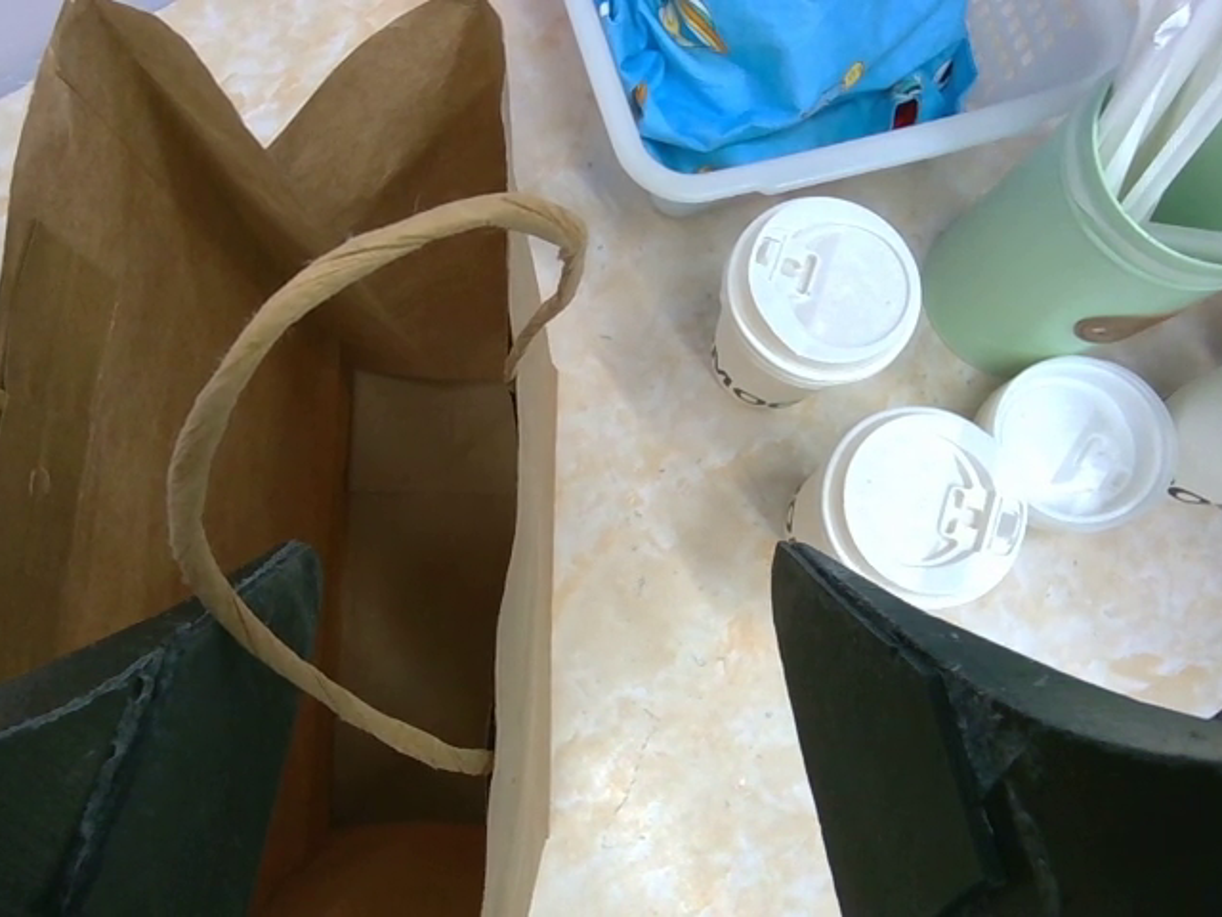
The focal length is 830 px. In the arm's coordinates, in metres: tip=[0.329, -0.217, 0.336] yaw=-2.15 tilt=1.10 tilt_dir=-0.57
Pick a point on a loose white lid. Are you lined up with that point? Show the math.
Loose white lid: pixel (1079, 440)
Spot straight below the gripper: (553, 626)
Error right in the picture ≈ 0.283 m
Error up in the picture ≈ 0.098 m
Picture right, in the arm's axes = (cos(yaw), sin(yaw)) = (cos(-2.15), sin(-2.15)) = (-0.547, -0.837)
Picture up, in the arm's axes = (-sin(yaw), cos(yaw)) = (0.837, -0.547)
Move = error right × picture right + error up × picture up = 0.283 × (-0.547, -0.837) + 0.098 × (0.837, -0.547) = (-0.073, -0.290) m
New position = tip + move = (0.329, -0.217) + (-0.073, -0.290) = (0.256, -0.507) m
Length of the move = √((-0.073)² + (-0.290)²) = 0.299 m
Lined up (within 0.02 m)? 0.299 ≥ 0.02, so no
